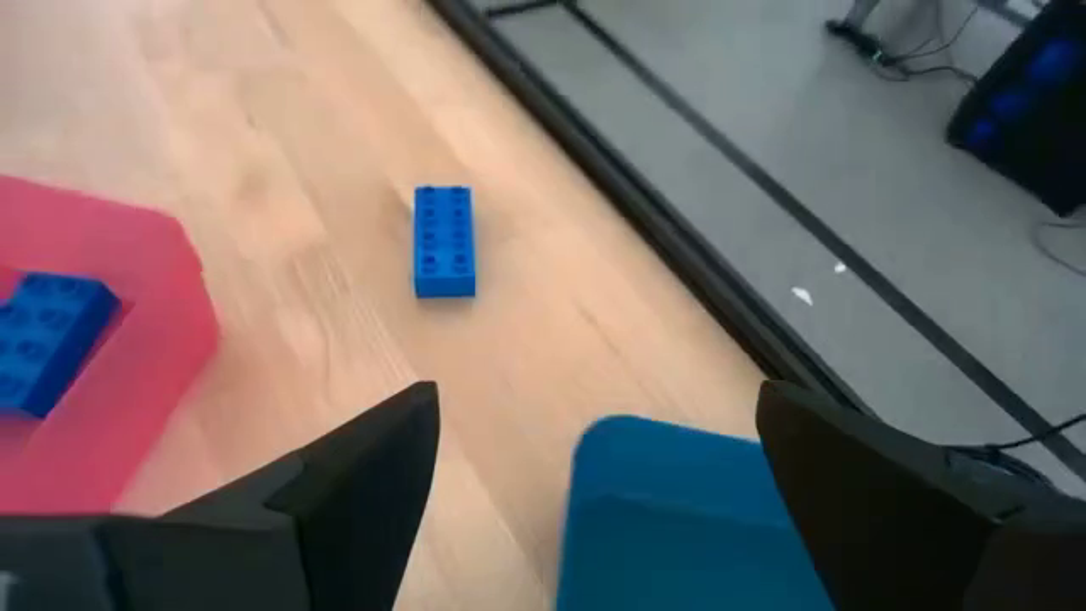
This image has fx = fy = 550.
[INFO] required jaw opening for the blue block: 3.1 centimeters
